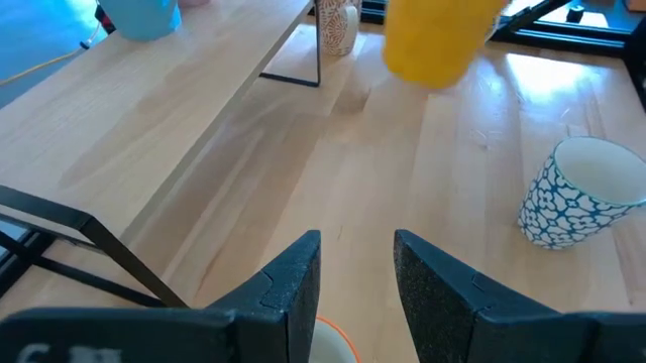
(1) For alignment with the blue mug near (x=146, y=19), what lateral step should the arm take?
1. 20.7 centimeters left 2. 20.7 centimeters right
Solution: 1
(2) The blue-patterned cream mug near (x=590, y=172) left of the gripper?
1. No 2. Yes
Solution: 1
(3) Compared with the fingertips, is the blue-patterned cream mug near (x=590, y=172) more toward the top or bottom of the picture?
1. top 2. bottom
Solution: 1
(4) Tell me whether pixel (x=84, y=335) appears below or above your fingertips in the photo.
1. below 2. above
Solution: 1
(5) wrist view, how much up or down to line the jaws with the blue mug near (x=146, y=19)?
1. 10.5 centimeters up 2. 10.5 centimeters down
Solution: 1
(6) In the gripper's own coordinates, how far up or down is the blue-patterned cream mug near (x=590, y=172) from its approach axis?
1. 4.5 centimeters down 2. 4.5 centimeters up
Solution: 1
